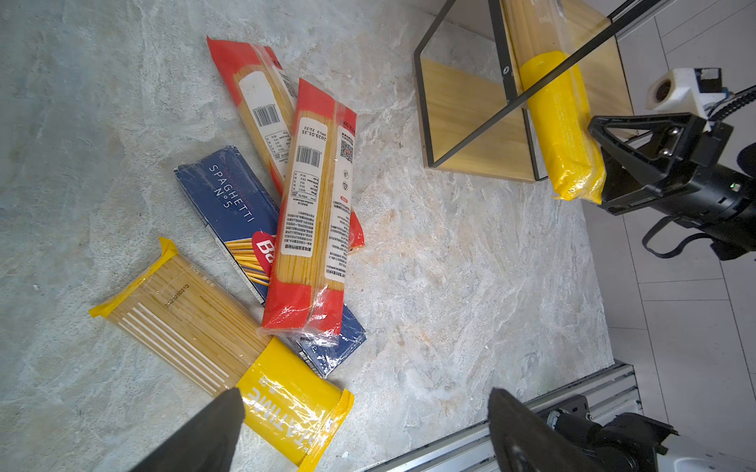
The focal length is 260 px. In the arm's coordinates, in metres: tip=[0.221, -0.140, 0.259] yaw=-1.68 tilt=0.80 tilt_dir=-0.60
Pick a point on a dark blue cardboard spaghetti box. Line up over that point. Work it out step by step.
Dark blue cardboard spaghetti box: pixel (232, 202)
Where the gripper would land: (283, 338)
Gap right in the picture ≈ -0.061 m
Gap up in the picture ≈ 0.135 m
Picture right, in the arm's axes = (cos(yaw), sin(yaw)) = (cos(-1.68), sin(-1.68)) = (-0.109, -0.994)
Picture up, in the arm's axes = (-sin(yaw), cos(yaw)) = (0.994, -0.109)
Move = gap right * picture right + gap up * picture up = -0.061 * (-0.109, -0.994) + 0.135 * (0.994, -0.109) = (0.141, 0.046) m
New position = tip + move = (0.221, -0.140) + (0.141, 0.046) = (0.362, -0.094) m
Length of the move = sqrt(0.141^2 + 0.046^2) = 0.148 m
Lined up already (within 0.02 m)? 0.148 >= 0.02, so no
